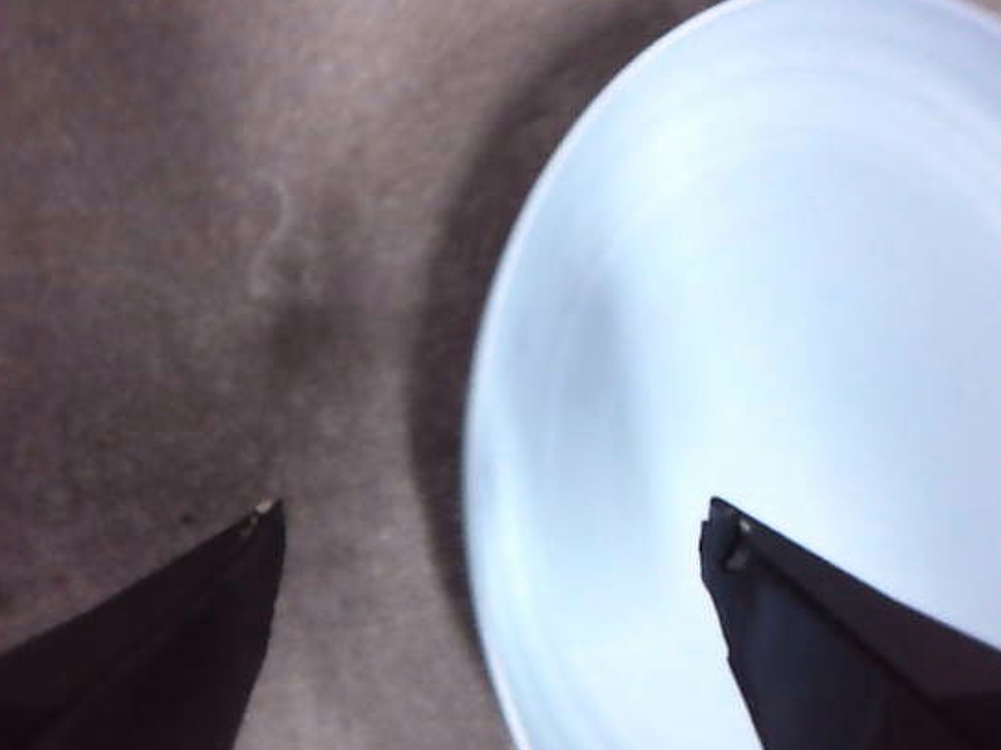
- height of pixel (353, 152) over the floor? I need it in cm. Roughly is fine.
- 0 cm.
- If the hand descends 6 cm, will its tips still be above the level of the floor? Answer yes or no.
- No.
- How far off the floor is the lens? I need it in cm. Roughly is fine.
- 15 cm.
